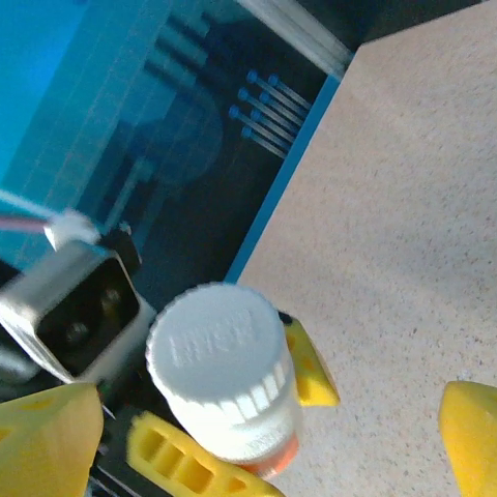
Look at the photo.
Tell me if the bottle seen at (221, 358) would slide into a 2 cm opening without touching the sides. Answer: no
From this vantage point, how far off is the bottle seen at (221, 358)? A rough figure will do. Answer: 12 cm
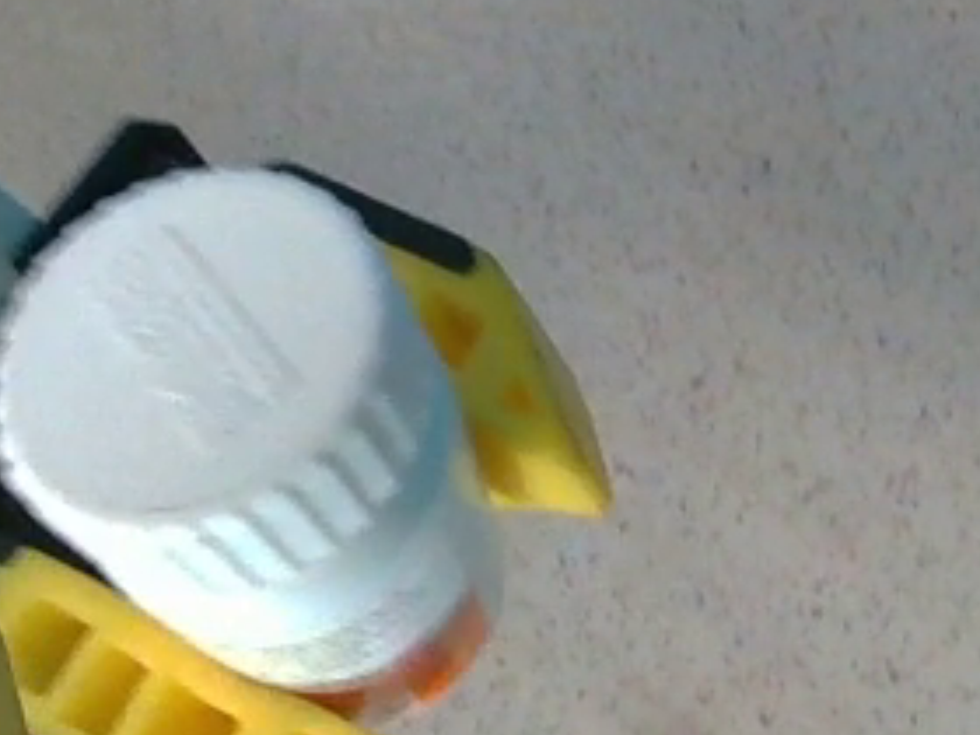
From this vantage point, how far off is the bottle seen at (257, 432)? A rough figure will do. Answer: 13 cm
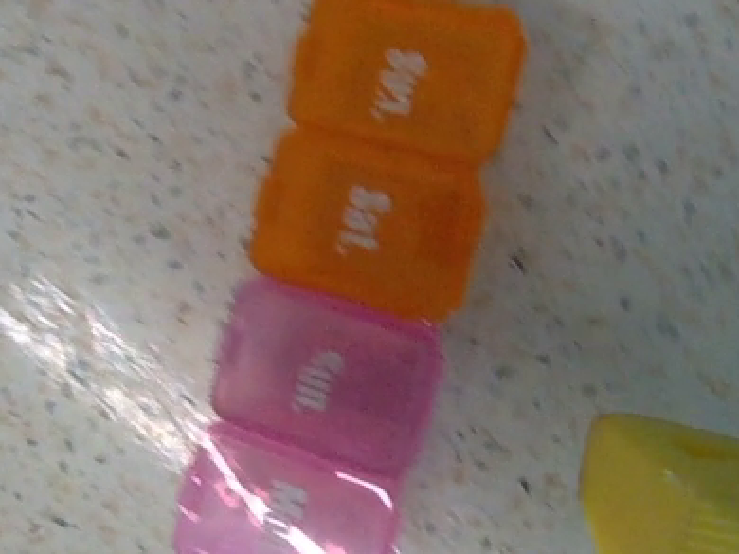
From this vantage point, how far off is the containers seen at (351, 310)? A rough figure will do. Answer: 14 cm
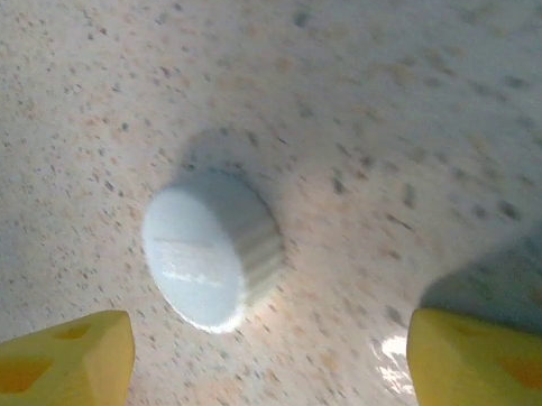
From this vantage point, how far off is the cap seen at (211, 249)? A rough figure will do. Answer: 11 cm
